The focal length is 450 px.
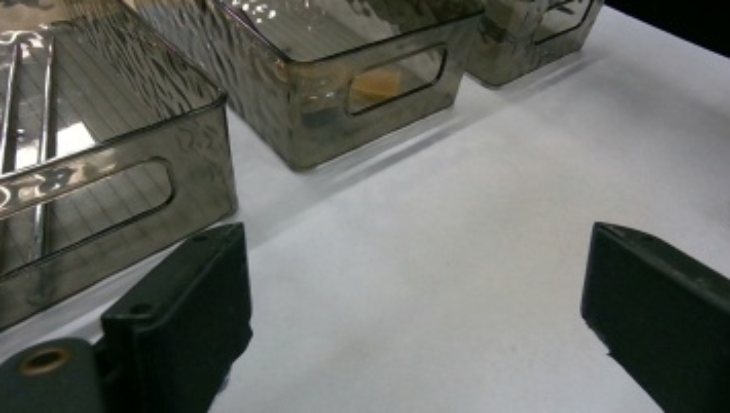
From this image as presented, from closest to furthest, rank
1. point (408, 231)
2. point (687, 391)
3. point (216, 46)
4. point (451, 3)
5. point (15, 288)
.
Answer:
point (687, 391), point (15, 288), point (408, 231), point (216, 46), point (451, 3)

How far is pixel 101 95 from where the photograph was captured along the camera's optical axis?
31.1 cm

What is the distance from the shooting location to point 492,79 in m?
0.37

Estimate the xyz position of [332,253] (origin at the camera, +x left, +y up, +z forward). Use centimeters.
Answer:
(1.8, -2.6, 24.3)

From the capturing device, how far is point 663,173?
1.052ft

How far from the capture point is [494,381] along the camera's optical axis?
20.2 cm

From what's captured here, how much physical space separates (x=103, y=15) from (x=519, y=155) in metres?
0.29

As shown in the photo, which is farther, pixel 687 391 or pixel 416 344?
pixel 416 344

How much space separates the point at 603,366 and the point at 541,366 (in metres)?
0.03

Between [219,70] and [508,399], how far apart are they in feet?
0.87

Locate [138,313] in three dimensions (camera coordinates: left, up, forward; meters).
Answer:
(0.033, -0.016, 0.066)

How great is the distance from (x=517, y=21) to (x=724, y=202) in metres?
0.20

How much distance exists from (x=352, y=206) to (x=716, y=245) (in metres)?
0.23

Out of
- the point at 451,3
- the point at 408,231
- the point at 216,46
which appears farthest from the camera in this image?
the point at 451,3

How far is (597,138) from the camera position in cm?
34.1

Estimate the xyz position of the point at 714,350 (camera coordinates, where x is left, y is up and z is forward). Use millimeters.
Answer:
(-52, -21, 64)

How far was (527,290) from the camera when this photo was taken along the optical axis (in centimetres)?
23.8

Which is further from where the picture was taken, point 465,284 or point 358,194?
point 358,194

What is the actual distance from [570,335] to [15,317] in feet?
0.84

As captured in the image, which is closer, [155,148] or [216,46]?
[155,148]

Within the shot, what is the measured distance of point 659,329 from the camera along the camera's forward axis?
74 mm

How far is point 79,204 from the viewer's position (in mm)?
246

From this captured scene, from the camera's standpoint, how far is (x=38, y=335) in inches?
7.71
